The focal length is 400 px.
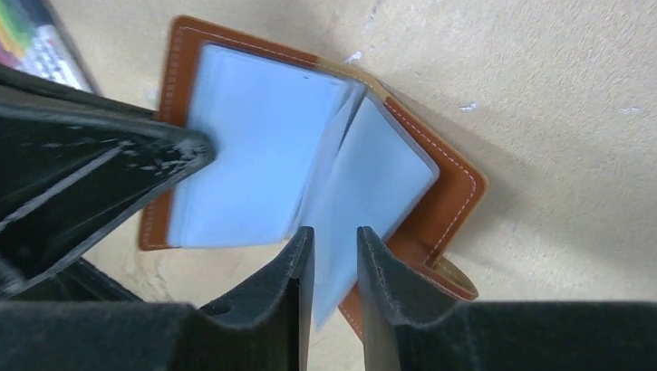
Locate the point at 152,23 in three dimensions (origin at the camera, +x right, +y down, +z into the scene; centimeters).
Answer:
(-10.0, -9.2, 22.7)

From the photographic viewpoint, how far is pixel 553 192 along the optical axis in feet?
0.506

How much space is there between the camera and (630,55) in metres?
0.130

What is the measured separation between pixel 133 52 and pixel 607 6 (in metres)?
0.240

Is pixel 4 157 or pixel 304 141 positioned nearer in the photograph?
pixel 4 157

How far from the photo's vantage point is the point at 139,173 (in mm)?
148

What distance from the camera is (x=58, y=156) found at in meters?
0.131

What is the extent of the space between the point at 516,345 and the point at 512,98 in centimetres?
14.0

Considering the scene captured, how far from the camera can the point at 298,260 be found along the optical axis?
4.21 inches

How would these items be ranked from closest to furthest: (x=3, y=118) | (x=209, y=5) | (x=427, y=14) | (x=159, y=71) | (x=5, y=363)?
(x=5, y=363), (x=3, y=118), (x=427, y=14), (x=209, y=5), (x=159, y=71)

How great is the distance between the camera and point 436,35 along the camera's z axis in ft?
0.516

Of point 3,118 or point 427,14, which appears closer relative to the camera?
point 3,118

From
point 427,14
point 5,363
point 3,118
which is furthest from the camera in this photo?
point 427,14

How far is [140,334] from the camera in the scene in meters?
0.033

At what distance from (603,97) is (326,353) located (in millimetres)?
202

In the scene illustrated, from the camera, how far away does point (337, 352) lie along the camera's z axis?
242mm

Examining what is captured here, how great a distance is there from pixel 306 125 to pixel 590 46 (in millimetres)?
108

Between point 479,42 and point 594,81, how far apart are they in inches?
1.68

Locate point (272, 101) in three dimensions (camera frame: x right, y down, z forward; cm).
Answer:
(-2.2, -3.3, 15.6)

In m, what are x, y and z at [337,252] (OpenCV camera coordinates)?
(0.004, 0.029, 0.166)

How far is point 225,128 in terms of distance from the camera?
0.158m

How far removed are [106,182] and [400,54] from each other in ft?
0.412

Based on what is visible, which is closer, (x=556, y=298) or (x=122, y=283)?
(x=556, y=298)
